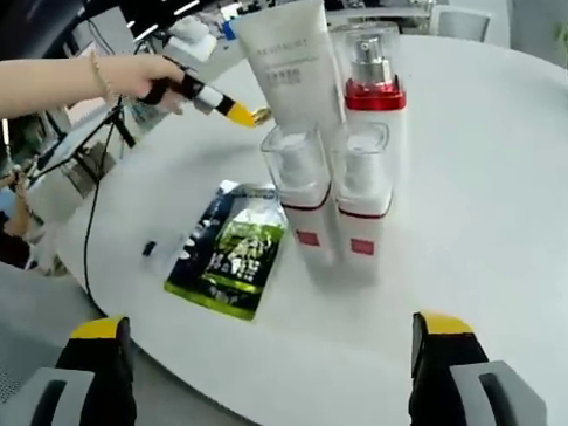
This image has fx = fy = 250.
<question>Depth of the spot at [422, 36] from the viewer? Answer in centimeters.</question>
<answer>The spot at [422, 36] sits about 67.6cm away.</answer>
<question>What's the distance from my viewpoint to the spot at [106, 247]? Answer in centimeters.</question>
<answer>About 32.5cm.</answer>
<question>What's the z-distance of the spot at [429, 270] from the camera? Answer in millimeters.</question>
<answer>It's roughly 173mm from the lens.</answer>
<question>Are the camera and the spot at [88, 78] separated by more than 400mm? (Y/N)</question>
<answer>N</answer>
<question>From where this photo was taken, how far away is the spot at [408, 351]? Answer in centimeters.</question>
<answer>Somewhere near 13.8cm.</answer>
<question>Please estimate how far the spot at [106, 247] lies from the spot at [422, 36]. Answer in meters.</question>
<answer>Around 1.175m, point to point.</answer>
